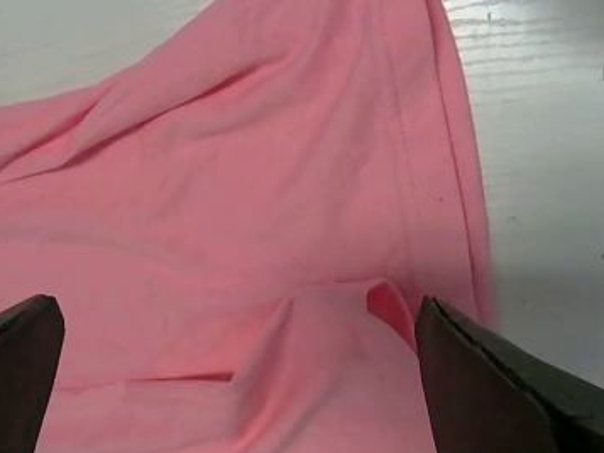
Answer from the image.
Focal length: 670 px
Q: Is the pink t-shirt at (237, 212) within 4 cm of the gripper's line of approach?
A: no
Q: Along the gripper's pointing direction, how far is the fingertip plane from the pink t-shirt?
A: 10.8 cm
